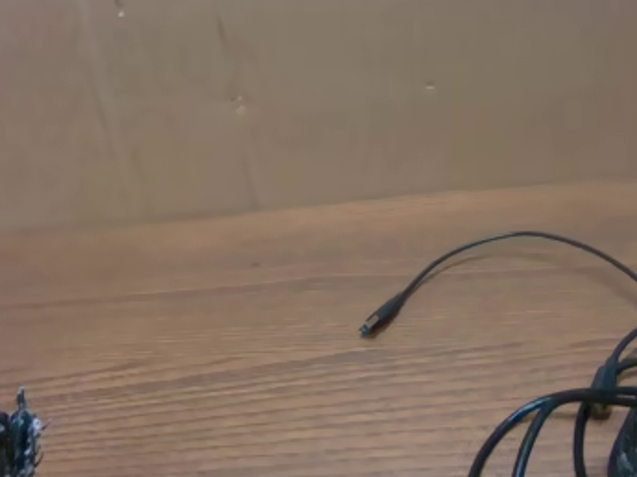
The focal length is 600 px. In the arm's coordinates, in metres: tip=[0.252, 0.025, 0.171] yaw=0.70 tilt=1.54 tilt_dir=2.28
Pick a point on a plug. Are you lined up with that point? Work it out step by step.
Plug: at (375, 324)
Spot straight below the gripper: below the image
Error right in the image ≈ 0.005 m
Error up in the image ≈ 0.282 m
Image right, in the arm's axes = (cos(yaw), sin(yaw)) = (cos(0.70), sin(0.70)) = (0.765, 0.644)
Image up, in the arm's axes = (-sin(yaw), cos(yaw)) = (-0.644, 0.765)
Move = error right × image right + error up × image up = 0.005 × (0.765, 0.644) + 0.282 × (-0.644, 0.765) = (-0.178, 0.219) m
Goal = tip + move = (0.252, 0.025) + (-0.178, 0.219) = (0.074, 0.244) m
Distance to move = √((-0.178)² + 0.219²) = 0.282 m
Lined up (within 0.02 m)? 0.282 ≥ 0.02, so no
